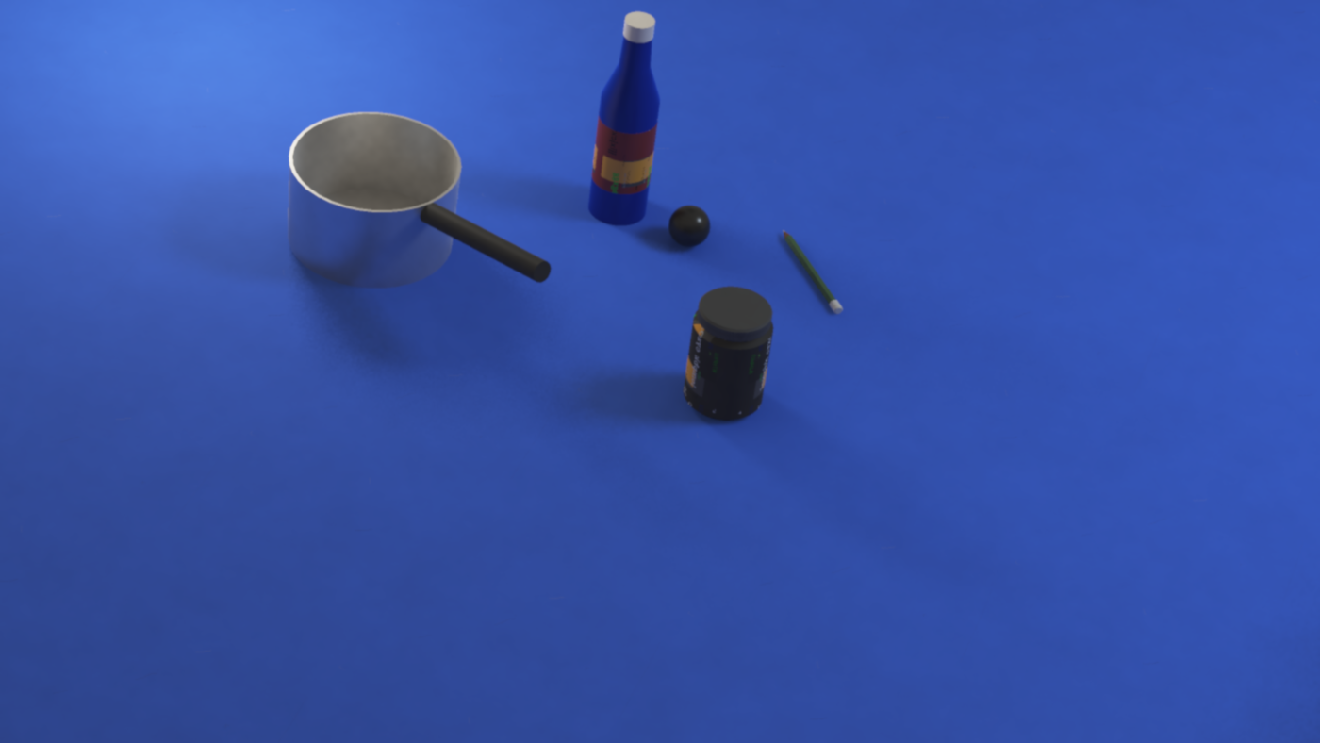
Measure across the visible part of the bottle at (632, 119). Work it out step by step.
Real size: about 5.9 cm
Opposite edges: (599, 115), (657, 122)
Size in pixels = sqrt((657 - 599)^2 + (122 - 115)^2) = 58 px
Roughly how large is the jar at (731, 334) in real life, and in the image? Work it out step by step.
Real size: about 12.7 cm
Opposite edges: (719, 418), (738, 287)
Size in pixels = sqrt((738 - 719)^2 + (418 - 287)^2) = 132 px
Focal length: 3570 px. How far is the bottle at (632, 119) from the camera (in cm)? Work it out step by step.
Distance from the camera = focal length * real size / size in pixels = 3570 * 5.9 / 58 = 363.2 cm
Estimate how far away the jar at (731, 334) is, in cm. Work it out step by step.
Distance from the camera = focal length * real size / size in pixels = 3570 * 12.7 / 132 = 343.5 cm
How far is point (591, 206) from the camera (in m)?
3.657
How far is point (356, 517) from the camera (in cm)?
325.8
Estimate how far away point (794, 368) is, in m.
3.498
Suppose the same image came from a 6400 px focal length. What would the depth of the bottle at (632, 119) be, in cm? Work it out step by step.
Distance from the camera = focal length * real size / size in pixels = 6400 * 5.9 / 58 = 651.0 cm
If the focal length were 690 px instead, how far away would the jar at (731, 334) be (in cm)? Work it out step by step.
Distance from the camera = focal length * real size / size in pixels = 690 * 12.7 / 132 = 66.4 cm
